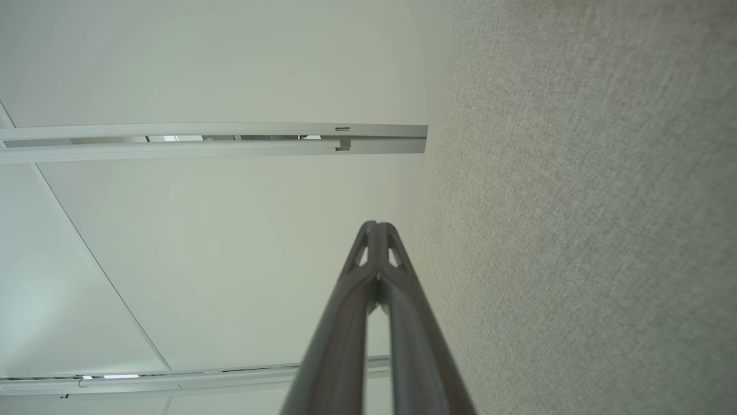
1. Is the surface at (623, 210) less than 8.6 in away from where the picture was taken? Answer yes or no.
yes
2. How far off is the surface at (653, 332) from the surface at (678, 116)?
3.5 in
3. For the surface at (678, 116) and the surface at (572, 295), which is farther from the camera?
the surface at (572, 295)
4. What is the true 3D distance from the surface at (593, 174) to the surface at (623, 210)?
1.0 in
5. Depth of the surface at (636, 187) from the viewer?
4.7 in
